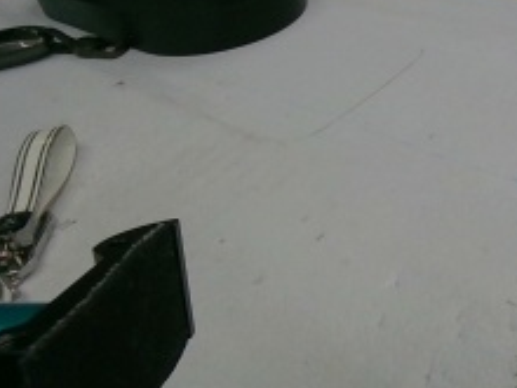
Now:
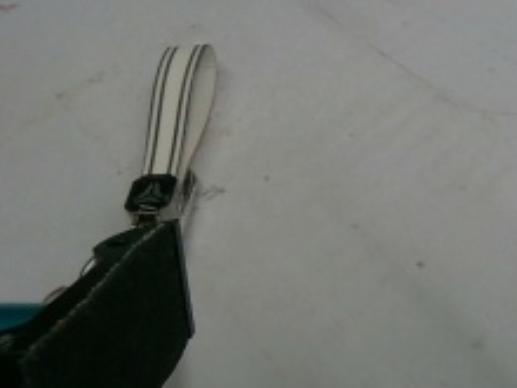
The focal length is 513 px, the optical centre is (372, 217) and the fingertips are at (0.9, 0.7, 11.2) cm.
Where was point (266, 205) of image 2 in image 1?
[109, 225]
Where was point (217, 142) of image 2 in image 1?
[73, 192]
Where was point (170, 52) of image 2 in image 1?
[32, 135]
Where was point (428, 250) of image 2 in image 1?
[228, 231]
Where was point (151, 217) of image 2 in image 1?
[9, 240]
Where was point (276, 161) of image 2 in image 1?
[119, 196]
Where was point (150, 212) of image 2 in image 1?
[9, 236]
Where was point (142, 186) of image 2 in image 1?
[2, 221]
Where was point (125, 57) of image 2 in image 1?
[3, 150]
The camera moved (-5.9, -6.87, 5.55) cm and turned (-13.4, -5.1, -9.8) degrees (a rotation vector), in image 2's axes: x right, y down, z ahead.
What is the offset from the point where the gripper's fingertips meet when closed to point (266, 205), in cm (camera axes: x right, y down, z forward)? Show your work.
Same point in image 1: (109, 225)
Lens distortion: small
With the camera's turn undone = (109, 225) rotated by (13.4, 5.1, 9.8) degrees = (169, 65)
Disparity in y = 65 − 205 = -140 px
Pixels from centre = 65 − 217 = -152 px
Depth = (focal length × move down − pixels from centre × move ahead) ÷ disparity = (513 × (-6.87) − (-152) × 5.55) ÷ (-140) = (-3524.31 − (-843.6)) ÷ (-140) = -2680.71 ÷ (-140) = 19.1 cm
Right of the camera = (x − centre x) × depth ÷ focal length = (266 − 372) × 19.1 ÷ 513 = -3.9 cm
Down from the camera = (y − centre y) × depth ÷ focal length = (205 − 217) × 19.1 ÷ 513 = -0.4 cm
From the fingertips = (right, down, depth) − fingertips = (-3.9, -0.4, 19.1) − (0.9, 0.7, 11.2) = (-4.8, -1.1, 7.9) cm
Is that point where the fingertips would close? no
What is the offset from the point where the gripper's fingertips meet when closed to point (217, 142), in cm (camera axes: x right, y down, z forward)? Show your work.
Same point in image 1: (73, 192)
Lens distortion: small
With the camera's turn undone = (73, 192) rotated by (13.4, 5.1, 9.8) degrees = (137, 25)
Disparity in y = 25 − 142 = -117 px
Pixels from centre = 25 − 217 = -192 px
Depth = (focal length × move down − pixels from centre × move ahead) ÷ disparity = (513 × (-6.87) − (-192) × 5.55) ÷ (-117) = (-3524.31 − (-1065.6)) ÷ (-117) = -2458.71 ÷ (-117) = 21.0 cm
Right of the camera = (x − centre x) × depth ÷ focal length = (217 − 372) × 21.0 ÷ 513 = -6.3 cm
Down from the camera = (y − centre y) × depth ÷ focal length = (142 − 217) × 21.0 ÷ 513 = -3.1 cm
From the fingertips = (right, down, depth) − fingertips = (-6.3, -3.1, 21.0) − (0.9, 0.7, 11.2) = (-7.2, -3.8, 9.8) cm
Is that point where the fingertips would close? no
